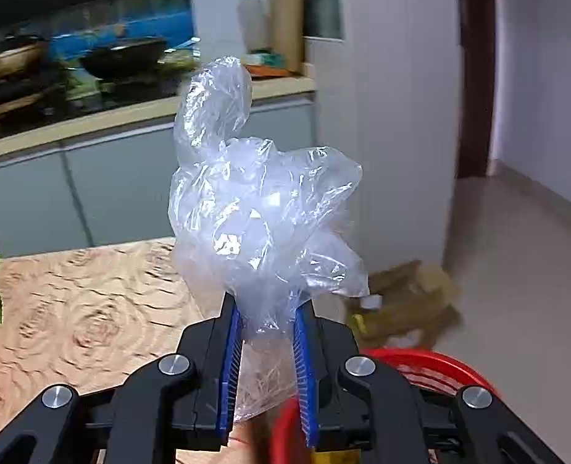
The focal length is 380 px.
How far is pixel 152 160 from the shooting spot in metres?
1.02

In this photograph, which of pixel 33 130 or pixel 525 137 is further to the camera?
pixel 525 137

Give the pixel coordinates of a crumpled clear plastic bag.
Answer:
(262, 216)

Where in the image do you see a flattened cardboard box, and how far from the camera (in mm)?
(407, 299), 1024 mm

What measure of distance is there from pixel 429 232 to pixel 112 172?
94.0 centimetres

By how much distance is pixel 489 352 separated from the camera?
1073 millimetres

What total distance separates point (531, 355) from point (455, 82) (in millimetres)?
895

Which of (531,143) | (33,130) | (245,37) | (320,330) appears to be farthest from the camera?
(531,143)

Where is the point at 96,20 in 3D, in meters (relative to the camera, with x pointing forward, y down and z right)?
(1.197, -0.824, -0.744)

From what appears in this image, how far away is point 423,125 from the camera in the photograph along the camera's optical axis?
2.905 ft

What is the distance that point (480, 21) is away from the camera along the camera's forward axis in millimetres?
1662

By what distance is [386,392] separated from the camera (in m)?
0.07

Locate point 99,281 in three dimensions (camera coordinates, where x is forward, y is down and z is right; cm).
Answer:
(46.8, 7.0, -24.9)

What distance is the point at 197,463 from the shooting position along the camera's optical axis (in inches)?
10.15

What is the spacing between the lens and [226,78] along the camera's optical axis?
0.15 meters

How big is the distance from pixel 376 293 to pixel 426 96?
1.891 feet

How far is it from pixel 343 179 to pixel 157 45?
116.3cm

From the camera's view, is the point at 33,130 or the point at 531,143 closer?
the point at 33,130

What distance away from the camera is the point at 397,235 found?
104.2cm
